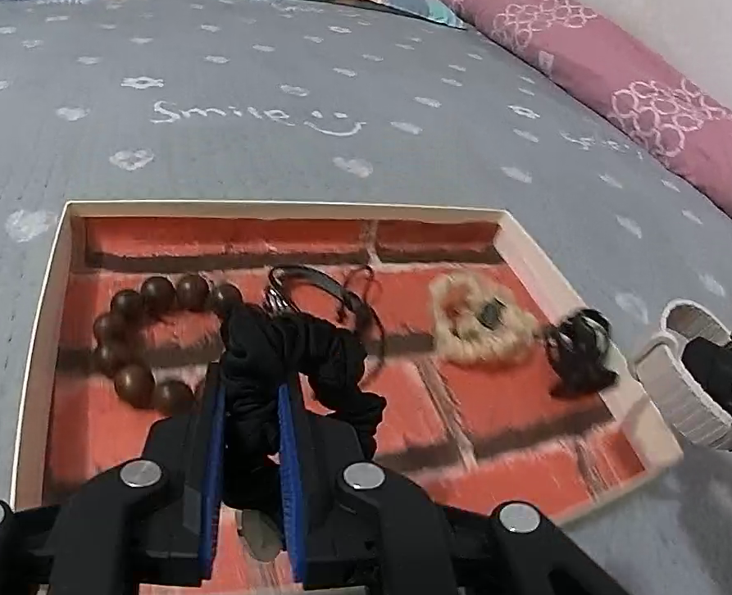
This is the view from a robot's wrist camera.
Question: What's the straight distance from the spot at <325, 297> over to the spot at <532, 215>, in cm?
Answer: Looks like 27 cm.

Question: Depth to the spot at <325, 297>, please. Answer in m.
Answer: Looks like 0.31 m.

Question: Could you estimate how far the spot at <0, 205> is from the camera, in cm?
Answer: 30 cm, roughly.

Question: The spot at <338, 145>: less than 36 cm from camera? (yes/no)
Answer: no

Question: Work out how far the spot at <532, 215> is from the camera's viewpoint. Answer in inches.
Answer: The spot at <532, 215> sits about 19 in away.

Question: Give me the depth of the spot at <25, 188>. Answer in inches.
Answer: It's 13 in away.

